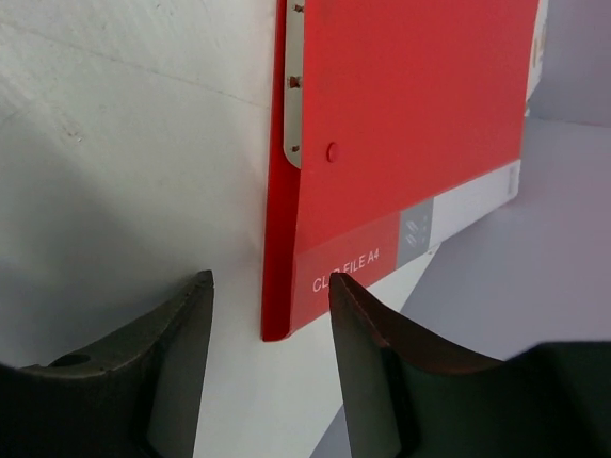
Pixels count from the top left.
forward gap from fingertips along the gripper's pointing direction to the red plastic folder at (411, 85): 10.3 centimeters
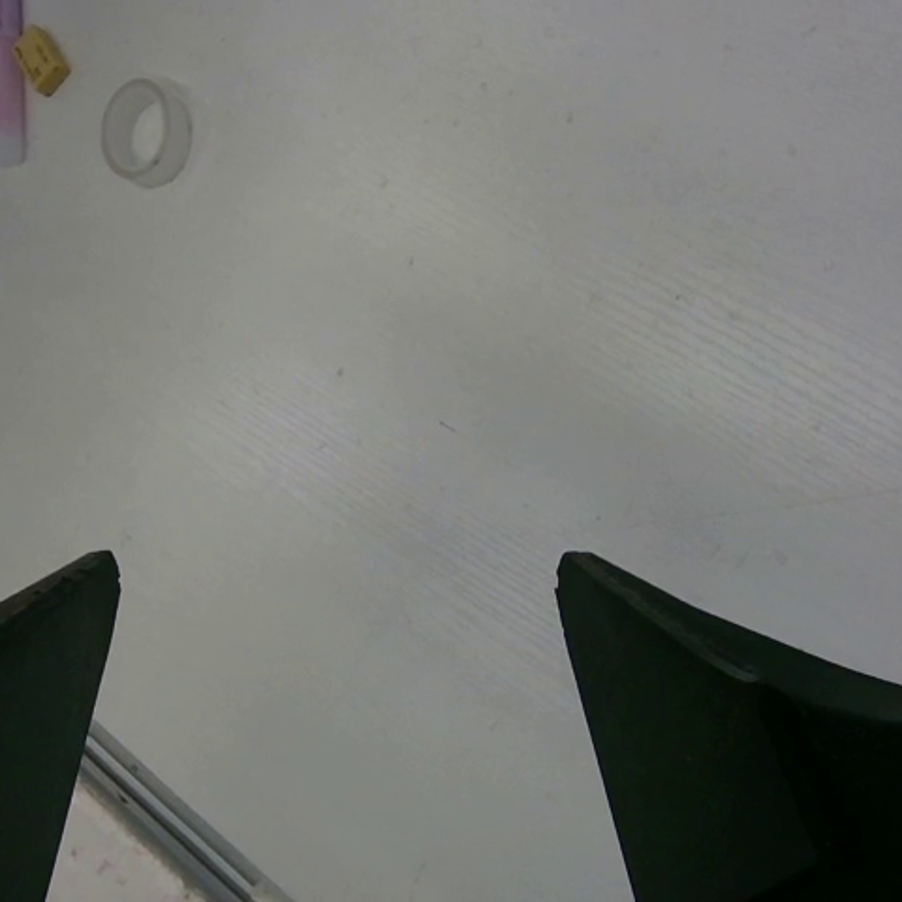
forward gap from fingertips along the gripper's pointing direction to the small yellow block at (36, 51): 38.2 centimeters
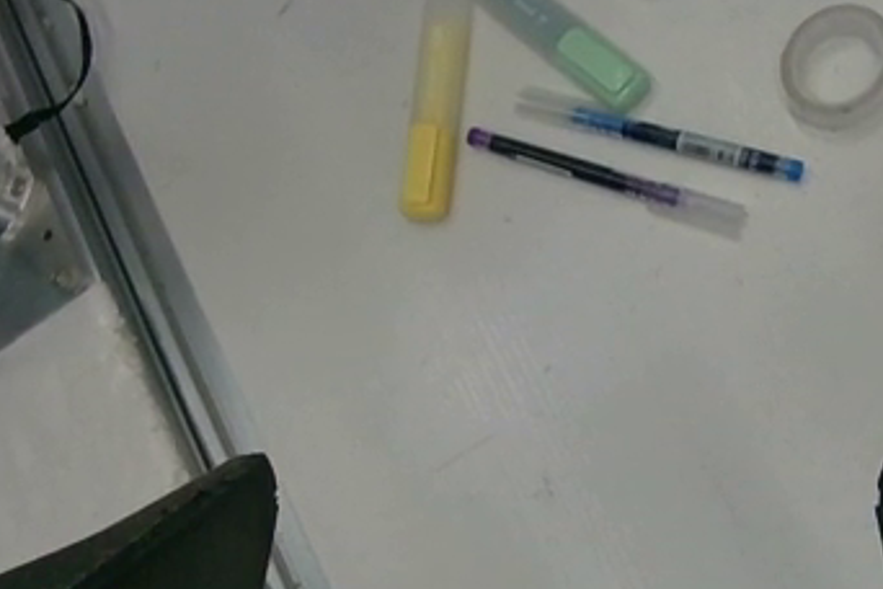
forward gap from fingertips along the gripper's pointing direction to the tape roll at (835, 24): 31.7 centimeters
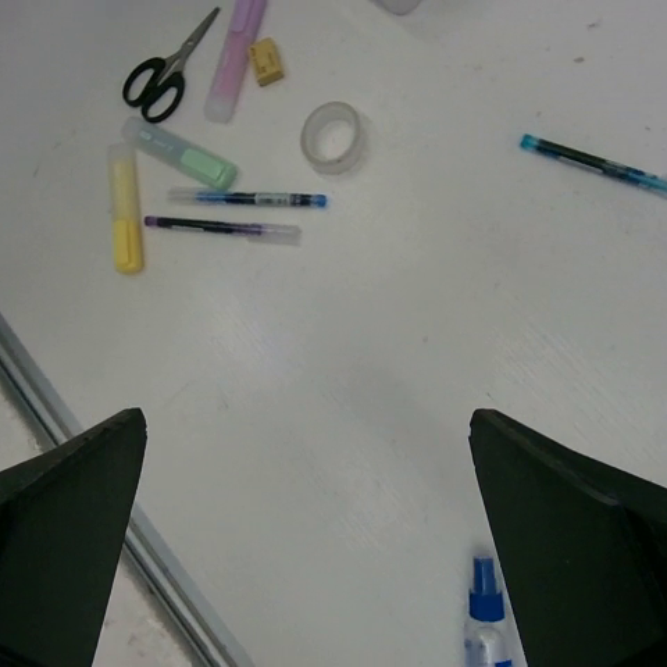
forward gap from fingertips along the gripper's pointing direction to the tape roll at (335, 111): 34.0 centimeters
